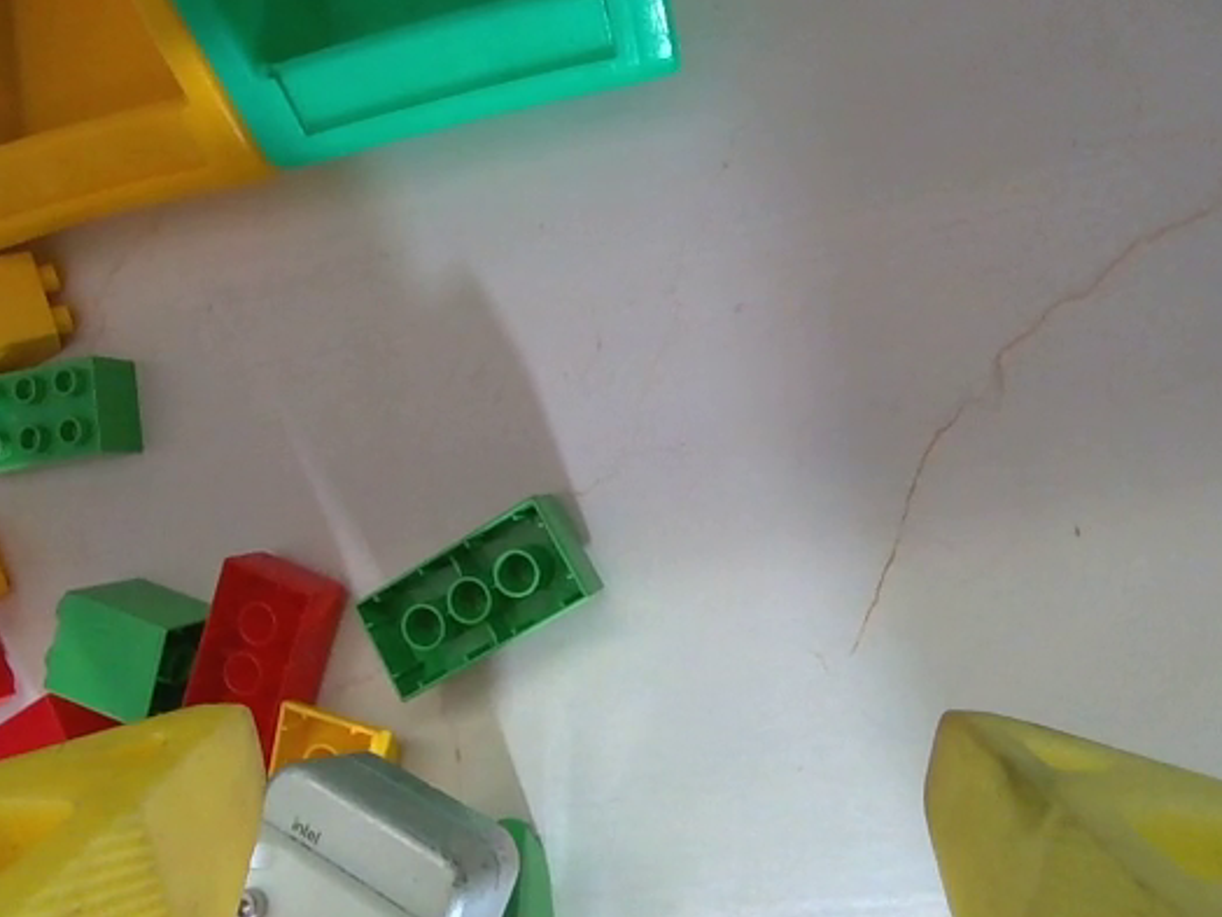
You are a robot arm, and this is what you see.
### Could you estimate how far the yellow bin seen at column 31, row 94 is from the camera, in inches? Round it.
Its depth is about 13 in.

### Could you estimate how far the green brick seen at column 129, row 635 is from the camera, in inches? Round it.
Its depth is about 11 in.

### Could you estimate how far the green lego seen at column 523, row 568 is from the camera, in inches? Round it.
Its depth is about 10 in.

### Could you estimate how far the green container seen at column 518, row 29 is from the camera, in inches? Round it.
Its depth is about 9 in.

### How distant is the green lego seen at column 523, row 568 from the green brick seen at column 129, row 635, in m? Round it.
Around 0.12 m, point to point.

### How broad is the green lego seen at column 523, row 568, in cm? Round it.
It measures about 3 cm.

